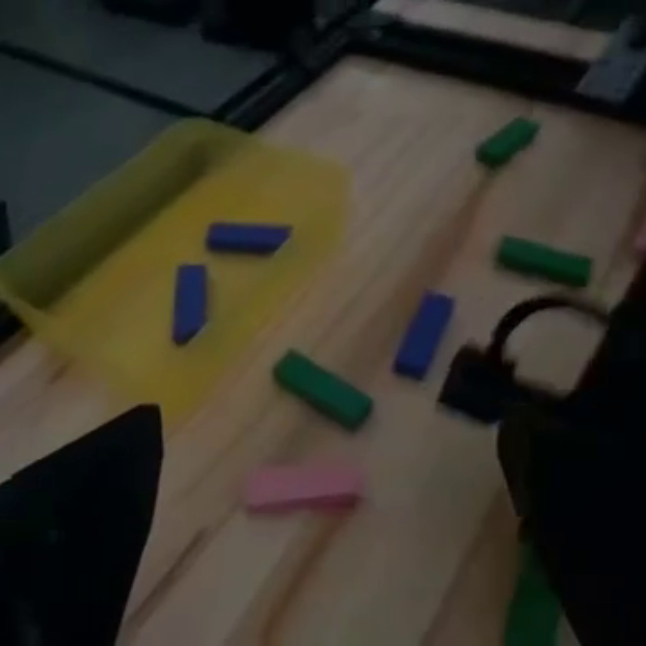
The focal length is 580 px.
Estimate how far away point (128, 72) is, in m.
2.41
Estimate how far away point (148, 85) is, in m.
2.34
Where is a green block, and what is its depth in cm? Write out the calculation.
Pixel: (307, 379)
Opposite edges: (279, 361), (366, 418)
Apparent span = sqrt((366 - 279)^2 + (418 - 361)^2) = 104 px
True span ≈ 7.9 cm
Distance = focal length * true span / apparent span = 580 * 7.9 / 104 = 44.1 cm
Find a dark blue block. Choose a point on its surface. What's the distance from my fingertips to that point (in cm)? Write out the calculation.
Where the fingertips would meet: pixel (332, 429), depth ≈ 11.0 cm
Dark blue block: pixel (241, 239), depth ≈ 52.8 cm
Ahead = object depth - fingertip depth = 52.8 - 11.0 = 41.8 cm
Right of the fingertips ≈ -4.4 cm
Down from the fingertips ≈ -10.0 cm
Straight-line distance = sqrt(ahead^2 + right^2 + down^2) = sqrt(41.8^2 + (-4.4)^2 + (-10.0)^2) = 43.2 cm
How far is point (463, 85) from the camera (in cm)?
69.1
